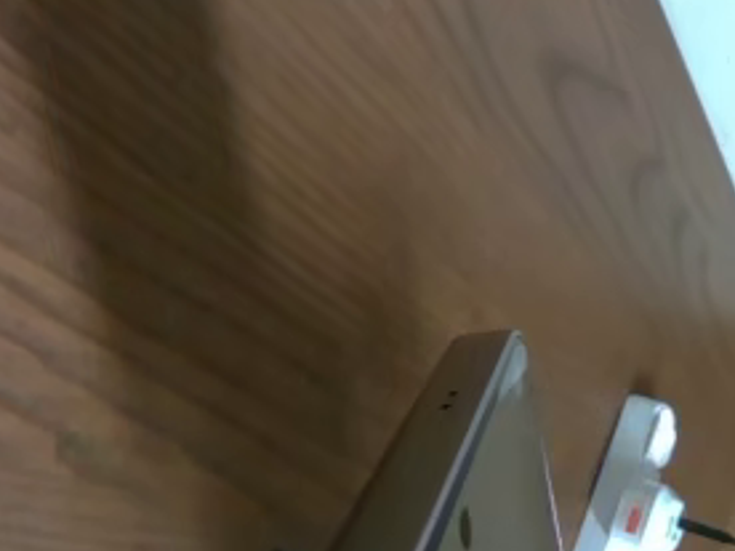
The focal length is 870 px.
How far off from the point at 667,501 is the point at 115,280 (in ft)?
1.394

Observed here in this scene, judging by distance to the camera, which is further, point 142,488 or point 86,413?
point 142,488

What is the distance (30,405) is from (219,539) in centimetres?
9.7

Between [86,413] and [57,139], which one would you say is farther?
[86,413]

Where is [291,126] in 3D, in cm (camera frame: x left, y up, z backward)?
(2.4, 5.1, -31.6)

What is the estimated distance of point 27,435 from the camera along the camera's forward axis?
10.51 inches

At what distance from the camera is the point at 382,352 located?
1.253 ft

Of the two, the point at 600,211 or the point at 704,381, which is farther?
the point at 704,381

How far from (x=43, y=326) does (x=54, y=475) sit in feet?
0.150

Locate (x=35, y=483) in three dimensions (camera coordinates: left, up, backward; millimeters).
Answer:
(92, -60, -271)

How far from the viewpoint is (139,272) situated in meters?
0.284

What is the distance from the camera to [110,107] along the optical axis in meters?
0.265

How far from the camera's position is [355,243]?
35.4 cm

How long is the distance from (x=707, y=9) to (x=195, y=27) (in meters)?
0.357

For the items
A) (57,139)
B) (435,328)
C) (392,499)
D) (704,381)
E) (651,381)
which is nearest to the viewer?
(392,499)

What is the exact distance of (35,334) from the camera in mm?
262

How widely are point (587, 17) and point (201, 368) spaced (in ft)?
0.932

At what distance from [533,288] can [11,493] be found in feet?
0.938

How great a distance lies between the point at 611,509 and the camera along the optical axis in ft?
1.925

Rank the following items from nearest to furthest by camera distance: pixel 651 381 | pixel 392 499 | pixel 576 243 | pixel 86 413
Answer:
pixel 392 499 < pixel 86 413 < pixel 576 243 < pixel 651 381

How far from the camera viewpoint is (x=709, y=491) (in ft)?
2.778

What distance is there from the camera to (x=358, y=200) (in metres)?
0.351

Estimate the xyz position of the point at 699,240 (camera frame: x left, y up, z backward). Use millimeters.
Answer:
(-268, 29, -668)
